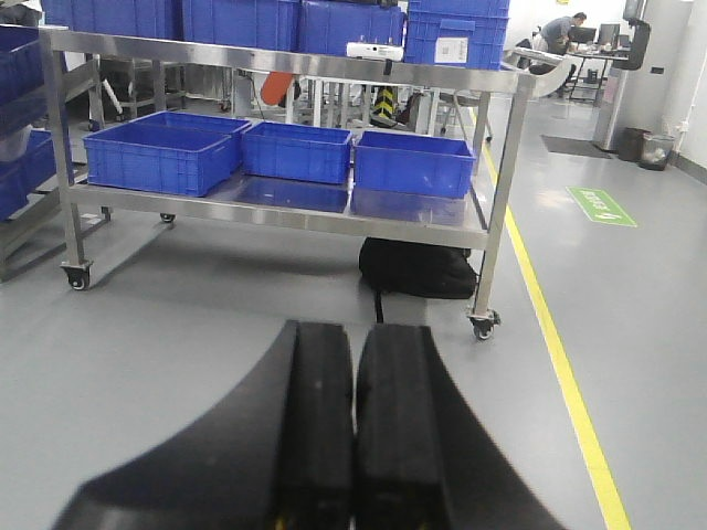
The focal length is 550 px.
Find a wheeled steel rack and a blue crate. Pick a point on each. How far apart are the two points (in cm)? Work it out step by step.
Wheeled steel rack: at (479, 234), depth ~ 169.7 cm
Blue crate: at (278, 149), depth ~ 208.3 cm
Offset in the image plane ~ 74.5 cm
Depth offset = 208.3 - 169.7 = 38.6 cm
Straight-line distance = sqrt(offset in the image plane**2 + depth offset**2) = sqrt(74.5**2 + 38.6**2) = 83.9 cm
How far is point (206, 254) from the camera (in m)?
2.301
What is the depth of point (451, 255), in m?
2.122
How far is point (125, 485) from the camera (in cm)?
6.3
